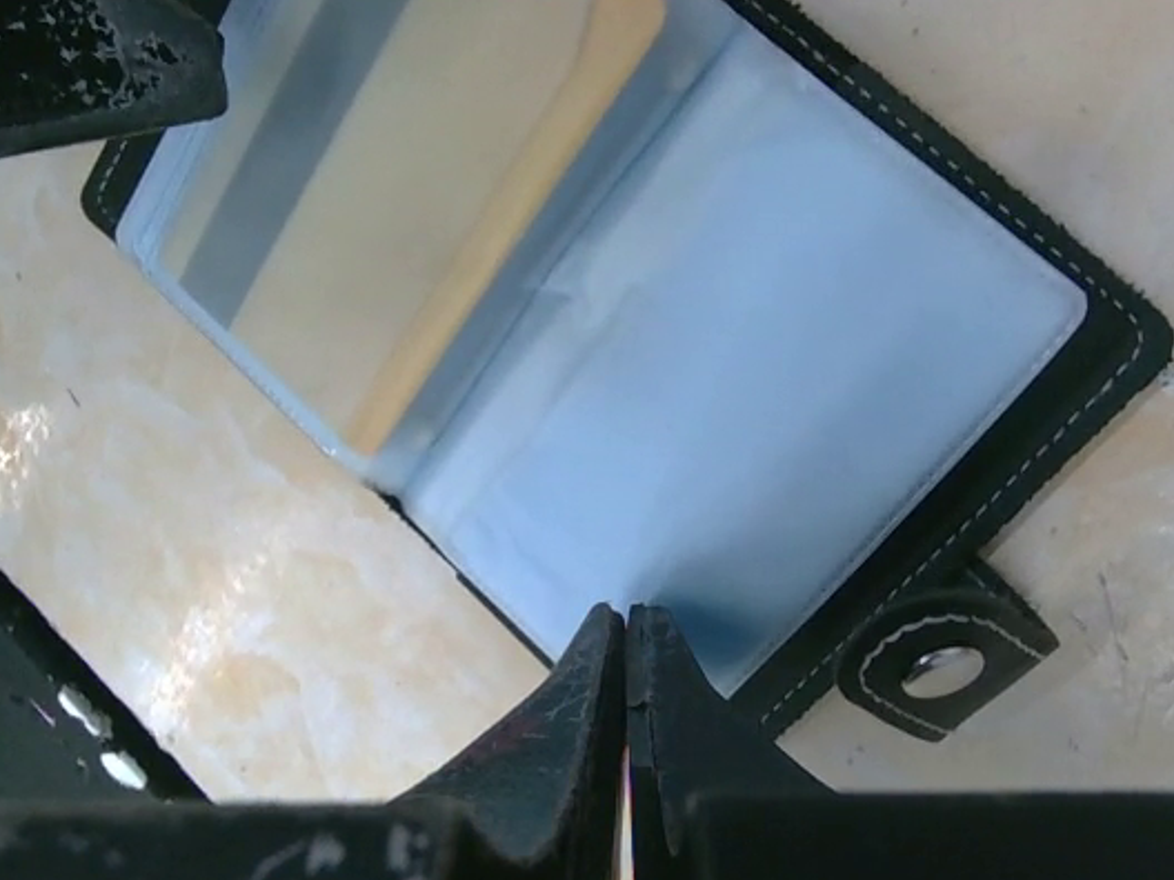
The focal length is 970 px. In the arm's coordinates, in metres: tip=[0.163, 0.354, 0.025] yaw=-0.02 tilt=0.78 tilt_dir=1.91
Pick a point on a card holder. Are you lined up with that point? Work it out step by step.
Card holder: pixel (583, 243)
Spot straight below the gripper: (658, 601)
Offset right in the image ≈ -0.009 m
Offset up in the image ≈ 0.058 m
Image right, in the arm's axes = (cos(yaw), sin(yaw)) = (cos(-0.02), sin(-0.02)) = (1.000, -0.020)
Image up, in the arm's axes = (-sin(yaw), cos(yaw)) = (0.020, 1.000)
Move = offset right * image right + offset up * image up = -0.009 * (1.000, -0.020) + 0.058 * (0.020, 1.000) = (-0.008, 0.058) m
New position = tip + move = (0.163, 0.354) + (-0.008, 0.058) = (0.155, 0.412) m
Distance to move = sqrt((-0.008)^2 + 0.058^2) = 0.059 m
Lined up (within 0.02 m)? 0.059 >= 0.02, so no
